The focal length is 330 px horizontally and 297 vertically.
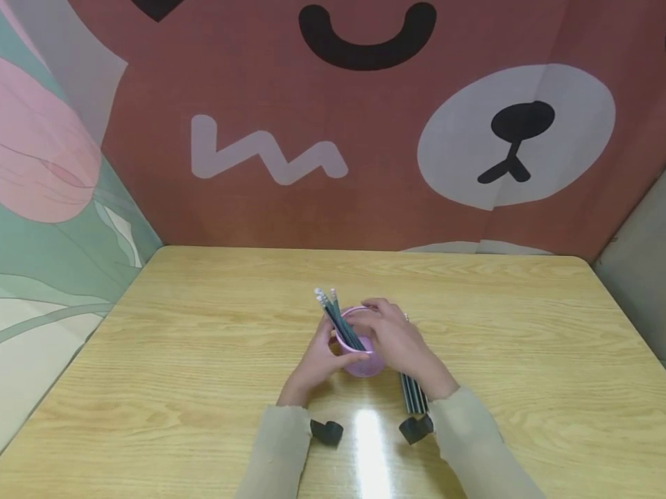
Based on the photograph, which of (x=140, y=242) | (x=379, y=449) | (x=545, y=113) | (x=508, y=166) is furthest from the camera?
(x=140, y=242)

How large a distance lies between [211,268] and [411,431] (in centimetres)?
54.8

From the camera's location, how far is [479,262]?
0.726 meters

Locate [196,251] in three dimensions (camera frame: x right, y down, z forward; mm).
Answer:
(-319, 6, 794)

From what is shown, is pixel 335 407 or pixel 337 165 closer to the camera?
pixel 335 407

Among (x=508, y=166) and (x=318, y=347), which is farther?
(x=508, y=166)

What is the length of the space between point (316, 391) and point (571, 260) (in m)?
0.641

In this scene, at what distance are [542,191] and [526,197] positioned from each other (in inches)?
1.20

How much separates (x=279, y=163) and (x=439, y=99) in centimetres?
29.9

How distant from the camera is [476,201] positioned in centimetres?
63.3

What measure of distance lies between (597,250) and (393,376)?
564mm

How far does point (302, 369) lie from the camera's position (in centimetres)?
47.3

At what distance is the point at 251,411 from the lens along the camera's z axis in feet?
1.641

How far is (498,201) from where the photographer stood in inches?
24.93

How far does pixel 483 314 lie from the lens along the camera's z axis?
617mm

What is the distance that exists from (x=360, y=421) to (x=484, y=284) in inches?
15.64

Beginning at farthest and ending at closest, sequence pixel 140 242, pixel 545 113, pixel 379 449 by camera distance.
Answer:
pixel 140 242 → pixel 545 113 → pixel 379 449

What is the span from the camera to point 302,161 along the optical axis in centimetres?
60.5

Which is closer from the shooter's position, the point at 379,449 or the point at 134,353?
the point at 379,449

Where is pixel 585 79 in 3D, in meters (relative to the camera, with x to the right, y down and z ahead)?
(0.384, -0.287, 0.473)

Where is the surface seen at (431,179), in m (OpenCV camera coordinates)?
(0.189, -0.148, 0.613)

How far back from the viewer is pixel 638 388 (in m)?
0.492

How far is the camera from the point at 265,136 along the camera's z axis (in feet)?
1.920
